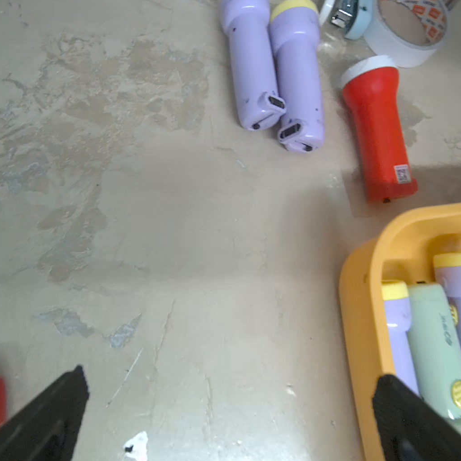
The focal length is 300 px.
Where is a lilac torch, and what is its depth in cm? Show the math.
Pixel: (244, 1)
Endpoints: (230, 54), (270, 47)
Span in pixels = √((270 − 230)² + (54 − 47)²) = 41 px
Physical span ≈ 3.5 cm
Depth = focal length × physical span ÷ span in pixels = 300 × 3.5 ÷ 41 = 25.6 cm
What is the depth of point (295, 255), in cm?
25.7
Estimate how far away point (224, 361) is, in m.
0.229
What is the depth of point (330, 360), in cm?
24.2
